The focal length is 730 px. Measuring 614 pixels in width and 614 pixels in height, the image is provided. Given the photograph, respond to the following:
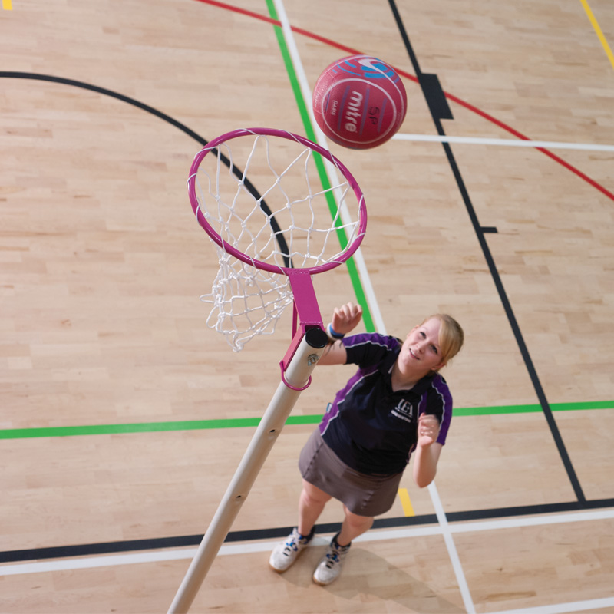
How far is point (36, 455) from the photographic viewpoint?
4023 mm

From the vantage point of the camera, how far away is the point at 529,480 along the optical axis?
466 centimetres

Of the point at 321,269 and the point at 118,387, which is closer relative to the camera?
the point at 321,269

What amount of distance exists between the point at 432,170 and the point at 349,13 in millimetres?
2053

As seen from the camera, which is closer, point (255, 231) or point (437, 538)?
point (437, 538)

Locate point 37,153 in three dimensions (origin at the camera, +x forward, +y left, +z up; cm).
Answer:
(522, 193, 110)

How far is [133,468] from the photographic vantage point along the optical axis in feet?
13.5

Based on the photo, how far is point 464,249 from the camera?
570 cm

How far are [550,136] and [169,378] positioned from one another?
4321 millimetres

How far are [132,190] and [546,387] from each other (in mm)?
3263

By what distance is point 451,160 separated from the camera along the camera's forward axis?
20.5ft

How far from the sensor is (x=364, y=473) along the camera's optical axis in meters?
3.53

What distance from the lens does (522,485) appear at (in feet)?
15.2

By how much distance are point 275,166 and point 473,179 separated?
5.68ft

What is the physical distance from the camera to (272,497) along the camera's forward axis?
13.8 ft

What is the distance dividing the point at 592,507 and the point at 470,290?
174 centimetres

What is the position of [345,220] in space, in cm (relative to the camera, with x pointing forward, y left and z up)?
(559, -30, 66)

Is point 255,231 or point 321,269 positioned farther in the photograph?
point 255,231

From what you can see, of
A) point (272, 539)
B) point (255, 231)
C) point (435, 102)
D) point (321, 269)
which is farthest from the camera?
point (435, 102)

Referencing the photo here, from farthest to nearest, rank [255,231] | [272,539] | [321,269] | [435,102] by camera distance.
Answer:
[435,102]
[255,231]
[272,539]
[321,269]

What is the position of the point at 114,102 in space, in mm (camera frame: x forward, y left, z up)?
(5664, 1493, 1589)

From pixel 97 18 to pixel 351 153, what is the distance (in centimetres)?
244

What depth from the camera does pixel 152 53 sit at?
608cm
